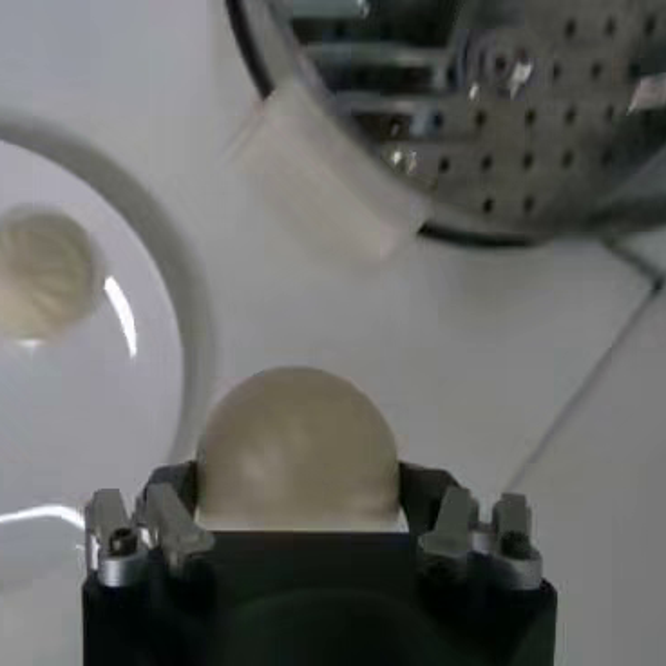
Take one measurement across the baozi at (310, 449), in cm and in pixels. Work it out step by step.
Real size ~ 7.7 cm
Endpoints: (201, 449), (397, 449)
Apparent size = 397 - 201 = 196 px
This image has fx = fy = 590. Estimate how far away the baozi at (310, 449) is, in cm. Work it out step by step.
Depth = focal length * real size / apparent size = 590 * 7.7 / 196 = 23.2 cm
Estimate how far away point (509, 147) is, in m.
0.32
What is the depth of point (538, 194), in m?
0.33
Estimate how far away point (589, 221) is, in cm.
26.9
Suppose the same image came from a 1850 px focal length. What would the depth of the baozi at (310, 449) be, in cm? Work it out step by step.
Depth = focal length * real size / apparent size = 1850 * 7.7 / 196 = 72.7 cm
